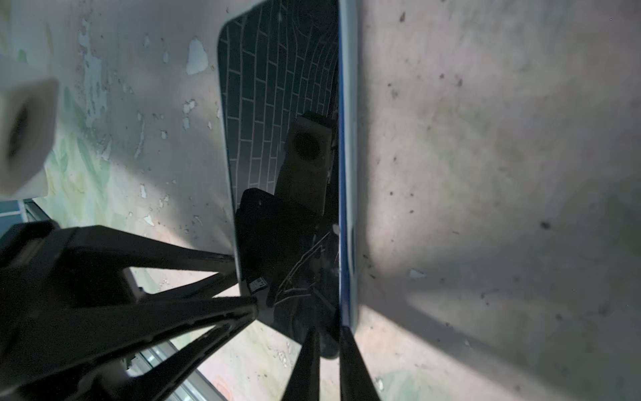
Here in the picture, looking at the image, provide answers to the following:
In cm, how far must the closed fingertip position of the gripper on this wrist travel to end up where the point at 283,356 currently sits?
7.3

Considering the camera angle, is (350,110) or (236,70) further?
(236,70)

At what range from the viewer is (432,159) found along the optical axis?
0.084 metres

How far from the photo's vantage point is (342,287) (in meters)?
0.102

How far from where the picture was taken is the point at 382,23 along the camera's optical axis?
83mm

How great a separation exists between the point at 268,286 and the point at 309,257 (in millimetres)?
35

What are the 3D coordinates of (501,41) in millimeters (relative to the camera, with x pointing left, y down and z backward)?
(-54, -48, -69)

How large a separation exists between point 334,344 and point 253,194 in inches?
3.31

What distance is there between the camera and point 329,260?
4.25 inches

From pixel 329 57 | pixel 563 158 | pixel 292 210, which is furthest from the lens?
pixel 292 210

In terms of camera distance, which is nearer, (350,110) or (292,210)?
(350,110)

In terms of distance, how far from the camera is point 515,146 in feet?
0.238

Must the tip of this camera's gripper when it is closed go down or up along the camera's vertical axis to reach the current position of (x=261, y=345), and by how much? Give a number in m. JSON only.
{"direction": "down", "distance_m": 0.038}

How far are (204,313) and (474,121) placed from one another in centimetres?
13.0

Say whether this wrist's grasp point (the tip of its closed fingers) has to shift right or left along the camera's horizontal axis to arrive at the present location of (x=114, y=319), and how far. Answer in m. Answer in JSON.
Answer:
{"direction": "left", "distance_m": 0.077}

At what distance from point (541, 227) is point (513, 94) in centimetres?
4.1

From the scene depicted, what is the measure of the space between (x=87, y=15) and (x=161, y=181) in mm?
139

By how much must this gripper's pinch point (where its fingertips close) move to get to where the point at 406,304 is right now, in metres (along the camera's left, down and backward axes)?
(-0.037, -0.011, -0.007)

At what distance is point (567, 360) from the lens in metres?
0.077

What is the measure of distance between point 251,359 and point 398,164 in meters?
0.167

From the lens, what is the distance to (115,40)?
0.171m

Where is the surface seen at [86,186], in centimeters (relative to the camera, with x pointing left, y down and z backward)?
(27.8, -2.5, -26.2)

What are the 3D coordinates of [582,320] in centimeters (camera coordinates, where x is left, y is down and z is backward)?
(-8.3, 3.4, -7.3)

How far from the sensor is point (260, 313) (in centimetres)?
14.1

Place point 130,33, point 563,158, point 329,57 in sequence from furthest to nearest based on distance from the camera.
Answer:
point 130,33 → point 329,57 → point 563,158

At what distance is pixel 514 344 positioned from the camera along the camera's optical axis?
8.4 cm
